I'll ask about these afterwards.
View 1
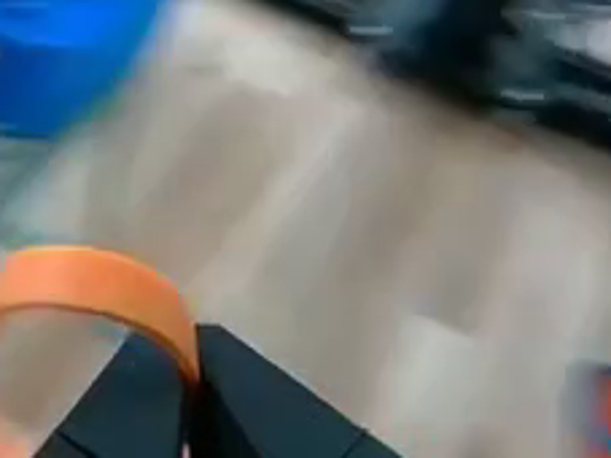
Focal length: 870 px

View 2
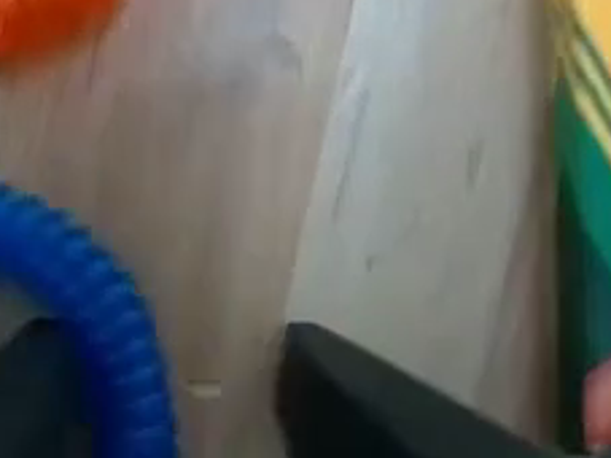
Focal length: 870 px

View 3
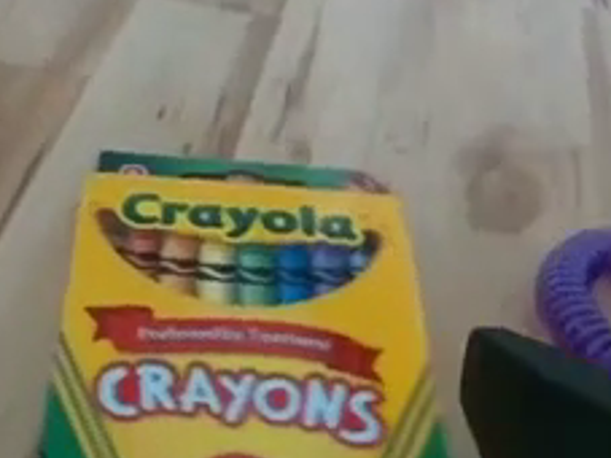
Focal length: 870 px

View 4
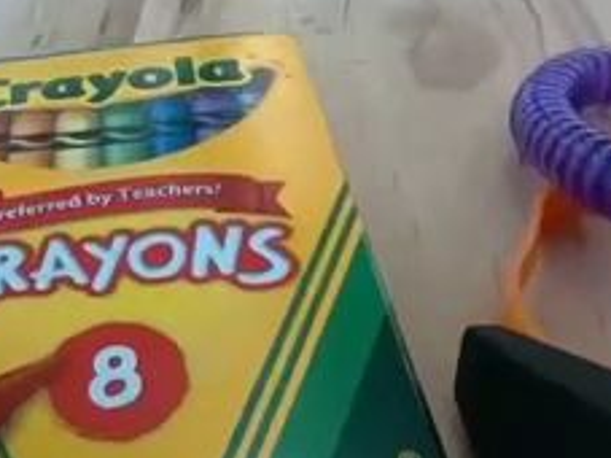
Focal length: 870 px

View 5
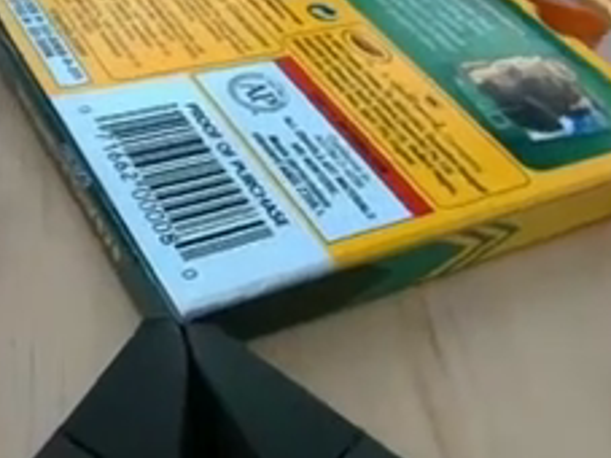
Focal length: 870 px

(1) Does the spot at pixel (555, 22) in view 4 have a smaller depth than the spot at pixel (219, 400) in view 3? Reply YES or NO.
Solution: NO
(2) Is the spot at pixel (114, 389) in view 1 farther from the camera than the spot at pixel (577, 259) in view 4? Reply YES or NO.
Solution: NO
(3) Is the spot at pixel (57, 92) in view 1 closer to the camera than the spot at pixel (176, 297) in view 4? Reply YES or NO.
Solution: NO
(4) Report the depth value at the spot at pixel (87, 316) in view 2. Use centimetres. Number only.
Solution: 9.4
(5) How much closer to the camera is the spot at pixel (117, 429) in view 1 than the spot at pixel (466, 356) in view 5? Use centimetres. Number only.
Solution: 3.4
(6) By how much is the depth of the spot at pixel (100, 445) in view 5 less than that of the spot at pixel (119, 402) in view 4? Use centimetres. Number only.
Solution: 3.1
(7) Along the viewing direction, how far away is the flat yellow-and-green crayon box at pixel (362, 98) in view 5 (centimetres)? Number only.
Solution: 11.9
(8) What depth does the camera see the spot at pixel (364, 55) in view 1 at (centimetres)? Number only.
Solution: 63.3
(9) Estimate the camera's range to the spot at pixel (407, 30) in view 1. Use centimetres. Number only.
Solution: 62.2
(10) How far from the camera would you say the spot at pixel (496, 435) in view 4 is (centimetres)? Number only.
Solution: 10.6
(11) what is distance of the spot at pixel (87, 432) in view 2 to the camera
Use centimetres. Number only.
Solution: 9.5
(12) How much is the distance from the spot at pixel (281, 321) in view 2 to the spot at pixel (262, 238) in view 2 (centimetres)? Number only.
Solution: 1.1
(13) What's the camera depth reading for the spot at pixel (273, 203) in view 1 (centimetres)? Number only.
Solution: 51.4
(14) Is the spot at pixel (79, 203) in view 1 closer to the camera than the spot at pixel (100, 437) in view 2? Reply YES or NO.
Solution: NO
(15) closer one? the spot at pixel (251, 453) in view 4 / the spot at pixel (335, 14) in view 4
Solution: spot at pixel (251, 453) in view 4
